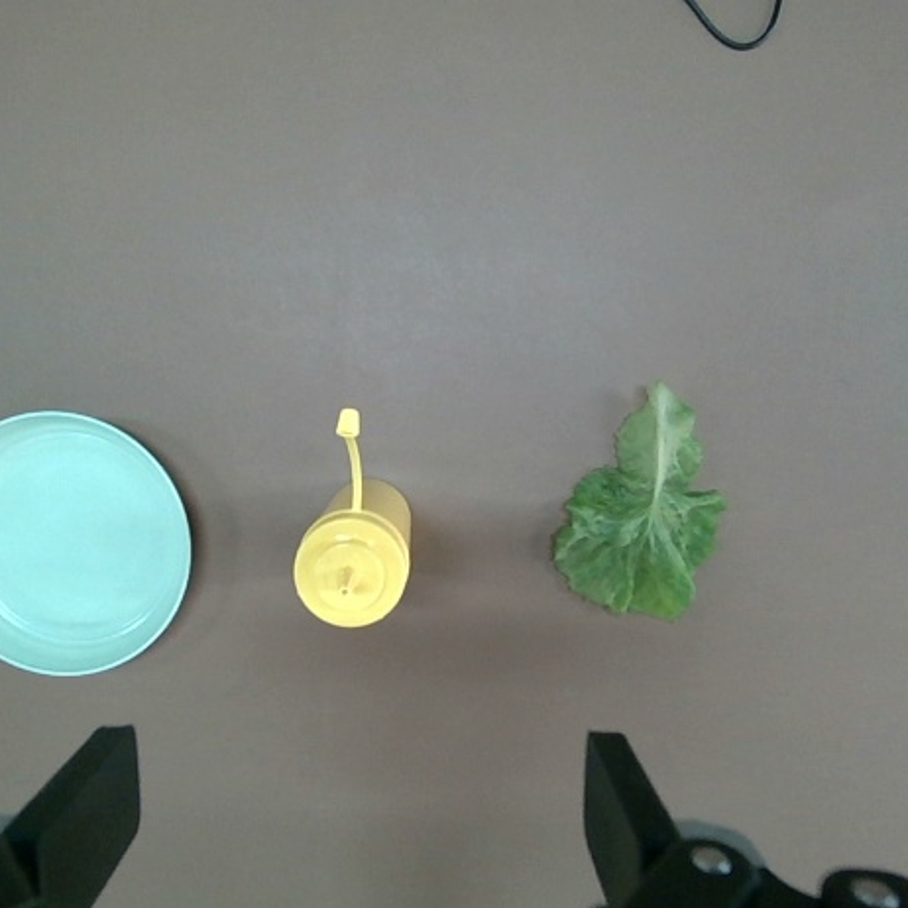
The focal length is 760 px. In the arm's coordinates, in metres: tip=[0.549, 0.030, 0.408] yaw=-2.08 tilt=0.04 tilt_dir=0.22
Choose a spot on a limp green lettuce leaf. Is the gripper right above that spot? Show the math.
Limp green lettuce leaf: at (631, 545)
Going straight down, the gripper lands at: (408, 546)
Gap right in the image: about 0.158 m
Gap up in the image: about -0.026 m
Image right, in the arm's axes = (cos(yaw), sin(yaw)) = (cos(-2.08), sin(-2.08)) = (-0.487, -0.873)
Image up, in the arm's axes = (-sin(yaw), cos(yaw)) = (0.873, -0.487)
Move = gap right * image right + gap up * image up = 0.158 * (-0.487, -0.873) + (-0.026) * (0.873, -0.487) = (-0.100, -0.125) m
New position = tip + move = (0.549, 0.030) + (-0.100, -0.125) = (0.449, -0.095) m
Length of the move = sqrt((-0.100)^2 + (-0.125)^2) = 0.160 m
Lined up (within 0.02 m)? 0.160 >= 0.02, so no
